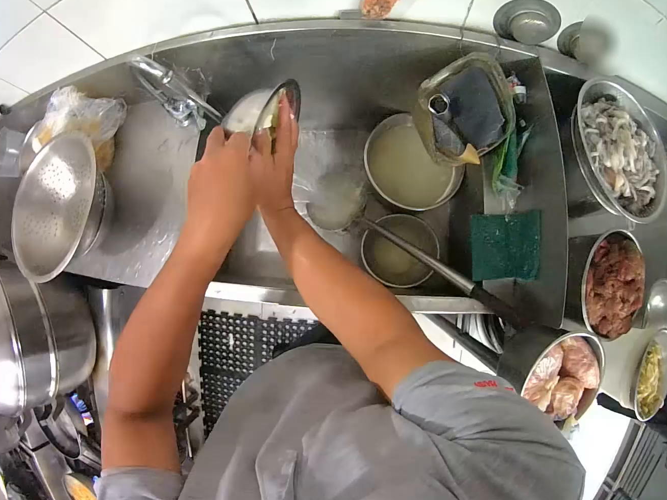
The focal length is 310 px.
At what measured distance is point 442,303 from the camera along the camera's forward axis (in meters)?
0.463

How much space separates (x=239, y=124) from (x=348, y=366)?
0.314 metres

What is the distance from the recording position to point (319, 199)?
2.112 feet

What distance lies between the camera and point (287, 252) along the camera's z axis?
38.1 cm

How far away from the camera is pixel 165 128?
0.512 m

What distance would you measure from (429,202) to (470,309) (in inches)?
9.39

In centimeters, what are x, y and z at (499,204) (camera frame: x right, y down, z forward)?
(26.7, -6.9, 44.7)

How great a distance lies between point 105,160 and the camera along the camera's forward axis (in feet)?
1.590

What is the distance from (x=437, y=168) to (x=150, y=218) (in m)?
0.554

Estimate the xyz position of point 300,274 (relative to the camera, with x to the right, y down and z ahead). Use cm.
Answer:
(-3.9, 2.9, 37.0)

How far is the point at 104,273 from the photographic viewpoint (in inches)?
19.76

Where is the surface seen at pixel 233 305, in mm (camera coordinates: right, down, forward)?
(-446, 253, 1346)

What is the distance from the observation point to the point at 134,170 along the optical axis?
0.507m

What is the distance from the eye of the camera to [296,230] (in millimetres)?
374

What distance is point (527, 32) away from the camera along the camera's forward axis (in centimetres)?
29.3
